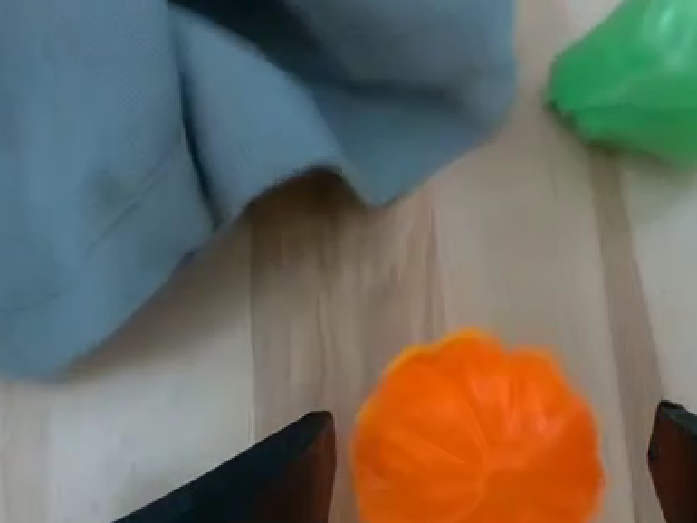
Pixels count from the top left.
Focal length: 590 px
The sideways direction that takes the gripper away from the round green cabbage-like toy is left.
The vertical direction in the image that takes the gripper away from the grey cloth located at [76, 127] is down.
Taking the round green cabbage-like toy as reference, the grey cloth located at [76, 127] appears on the left side in the photo.
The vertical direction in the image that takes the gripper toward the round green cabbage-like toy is up.
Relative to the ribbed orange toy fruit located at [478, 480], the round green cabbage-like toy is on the right in the image.
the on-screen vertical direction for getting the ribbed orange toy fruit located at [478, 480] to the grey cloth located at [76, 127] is up
